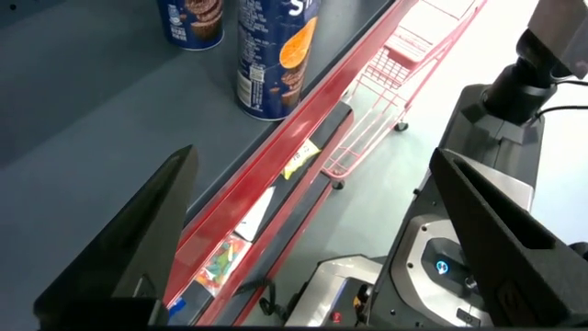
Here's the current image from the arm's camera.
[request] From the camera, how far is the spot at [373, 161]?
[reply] 1.494m or so.
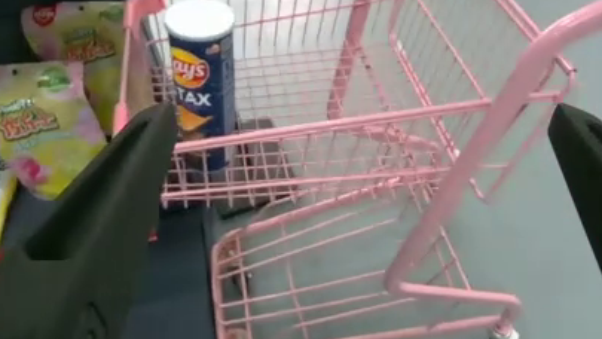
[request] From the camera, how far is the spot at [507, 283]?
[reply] 1.176m or so.
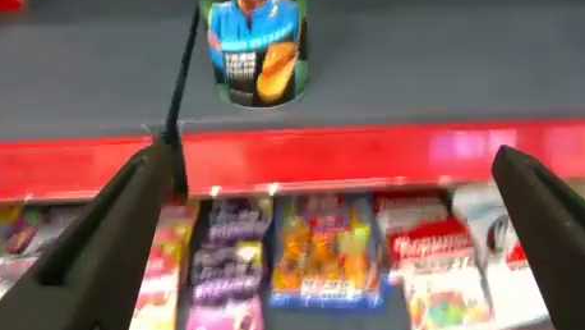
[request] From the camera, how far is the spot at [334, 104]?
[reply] 0.271m or so.
